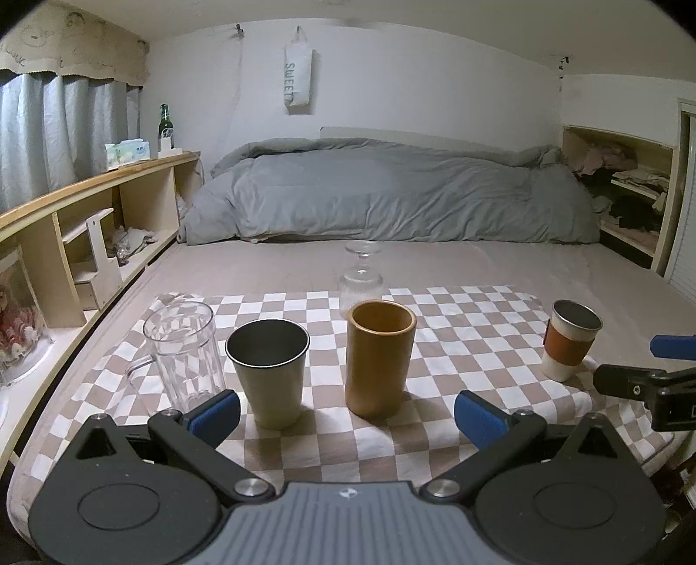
If depth keying removed only the more distant of the steel cup at (269, 372) and the bottle at (165, 126), would the bottle at (165, 126) stay in the picture? -> no
Pushing the bottle at (165, 126) leftward: does that bring it nearer the image centre? -> no
Would the checkered cloth at (457, 330) mostly fit inside a crop of the image's right half? -> yes
Which way, left or right in the camera's view, would the steel cup at (269, 372) move if kicked on the side turned away from the brown wooden cup at (379, 357)? -> right
Is the list [the bottle at (165, 126), the brown wooden cup at (379, 357)] already sorted by image x from smallest to largest, with x growing rightward? -> yes
If the camera pans left, does the checkered cloth at (457, 330) leave the frame earlier or later than whatever is at the centre right now? -> earlier
